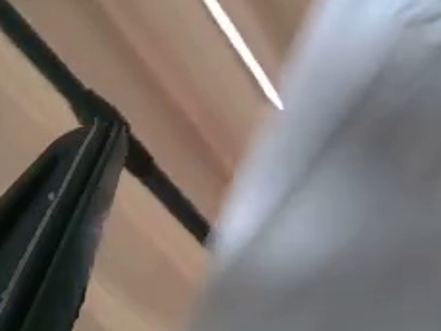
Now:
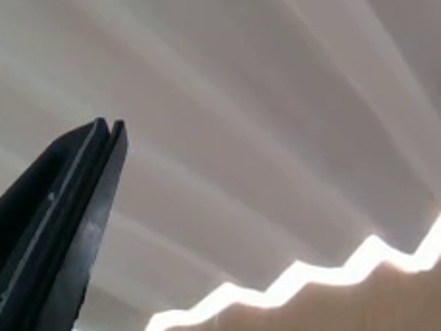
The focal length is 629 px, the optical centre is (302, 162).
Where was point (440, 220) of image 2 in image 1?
out of view
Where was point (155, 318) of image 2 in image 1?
out of view
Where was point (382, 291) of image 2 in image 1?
out of view
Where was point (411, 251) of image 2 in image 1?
out of view
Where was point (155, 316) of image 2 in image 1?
out of view
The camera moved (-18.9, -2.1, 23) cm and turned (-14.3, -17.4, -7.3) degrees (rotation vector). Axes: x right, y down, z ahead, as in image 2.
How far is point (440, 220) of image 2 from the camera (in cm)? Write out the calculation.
Same point in image 1: out of view, so can't triangulate
Estimated depth ≈ 107.6 cm
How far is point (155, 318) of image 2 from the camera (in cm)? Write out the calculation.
Same point in image 1: out of view, so can't triangulate
Estimated depth ≈ 132.4 cm
